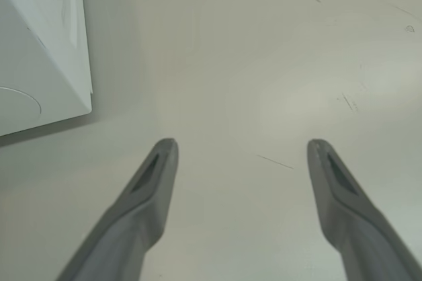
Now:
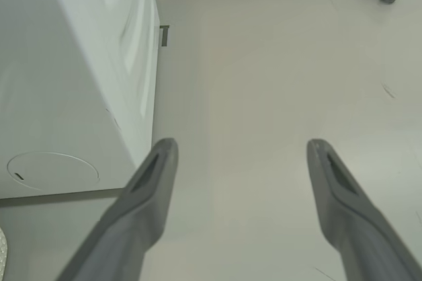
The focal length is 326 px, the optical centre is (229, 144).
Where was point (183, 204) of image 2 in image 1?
[133, 127]
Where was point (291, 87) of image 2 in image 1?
[223, 5]
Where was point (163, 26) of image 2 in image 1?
out of view
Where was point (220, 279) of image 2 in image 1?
[178, 183]
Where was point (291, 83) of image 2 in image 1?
[223, 2]
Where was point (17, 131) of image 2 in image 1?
out of view
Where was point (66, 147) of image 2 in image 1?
[1, 79]
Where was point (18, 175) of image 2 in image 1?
out of view
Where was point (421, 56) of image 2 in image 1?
out of view
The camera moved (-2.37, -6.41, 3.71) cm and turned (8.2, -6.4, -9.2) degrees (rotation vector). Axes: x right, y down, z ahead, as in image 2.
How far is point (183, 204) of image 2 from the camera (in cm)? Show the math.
Match in image 1: (133, 127)
Lens distortion: small
With the camera's turn undone = (133, 127) rotated by (-8.2, 6.4, 9.2) degrees = (172, 162)
Parallax in y = 162 - 204 = -42 px
Pixels from centre = 162 - 144 = 18 px
Depth = (focal length · move down - pixels from centre · move ahead) / parallax = (326 · (-6.41) - 18 · 3.71) / (-42) = (-2089.66 - 66.78) / (-42) = -2156.44 / (-42) = 51.3 cm
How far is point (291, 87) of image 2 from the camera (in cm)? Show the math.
Match in image 1: (223, 5)
Lens distortion: small
With the camera's turn undone = (223, 5) rotated by (-8.2, 6.4, 9.2) degrees = (277, 60)
Parallax in y = 60 - 87 = -27 px
Pixels from centre = 60 - 144 = -84 px
Depth = (focal length · move down - pixels from centre · move ahead) / parallax = (326 · (-6.41) - (-84) · 3.71) / (-27) = (-2089.66 - (-311.64)) / (-27) = -1778.02 / (-27) = 65.9 cm
